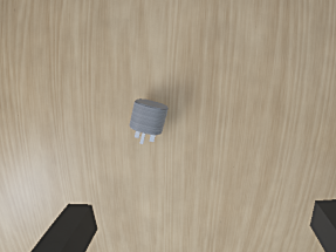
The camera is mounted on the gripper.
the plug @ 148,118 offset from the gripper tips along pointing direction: 0.223 m
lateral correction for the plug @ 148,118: left
